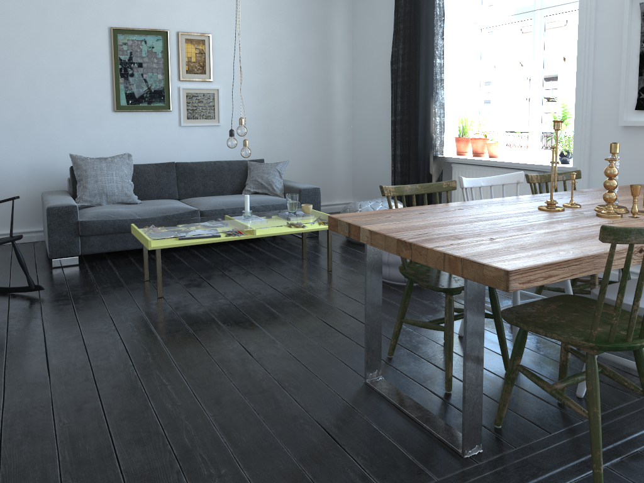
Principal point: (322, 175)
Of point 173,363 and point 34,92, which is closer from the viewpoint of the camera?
point 173,363

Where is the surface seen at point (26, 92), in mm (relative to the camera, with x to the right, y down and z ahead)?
(-2710, -763, 5072)

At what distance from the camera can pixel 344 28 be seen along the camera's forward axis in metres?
6.60

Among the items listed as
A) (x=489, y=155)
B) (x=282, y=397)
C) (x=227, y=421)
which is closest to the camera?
(x=227, y=421)

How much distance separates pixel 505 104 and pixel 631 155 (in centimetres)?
168

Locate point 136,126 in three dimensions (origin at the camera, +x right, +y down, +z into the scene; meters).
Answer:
(-1.87, -0.49, 5.56)

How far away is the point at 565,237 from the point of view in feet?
6.37

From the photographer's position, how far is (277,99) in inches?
247

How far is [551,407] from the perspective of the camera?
2.17 m

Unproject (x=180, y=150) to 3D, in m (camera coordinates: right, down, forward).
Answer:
(-1.48, -0.26, 5.79)

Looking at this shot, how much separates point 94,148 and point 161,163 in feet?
2.24

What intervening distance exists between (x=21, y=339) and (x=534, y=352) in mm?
2607

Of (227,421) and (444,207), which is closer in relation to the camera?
(227,421)

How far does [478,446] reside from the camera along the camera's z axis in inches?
74.0

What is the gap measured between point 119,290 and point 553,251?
2.92 m

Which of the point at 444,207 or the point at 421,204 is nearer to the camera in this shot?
the point at 444,207

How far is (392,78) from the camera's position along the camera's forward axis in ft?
18.9

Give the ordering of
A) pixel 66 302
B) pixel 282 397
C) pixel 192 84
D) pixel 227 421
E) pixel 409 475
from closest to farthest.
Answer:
pixel 409 475, pixel 227 421, pixel 282 397, pixel 66 302, pixel 192 84

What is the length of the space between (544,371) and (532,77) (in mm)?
3142

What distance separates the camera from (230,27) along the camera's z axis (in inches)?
234

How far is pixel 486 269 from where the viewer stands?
5.19ft

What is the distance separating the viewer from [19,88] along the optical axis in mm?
5045

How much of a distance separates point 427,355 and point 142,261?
104 inches
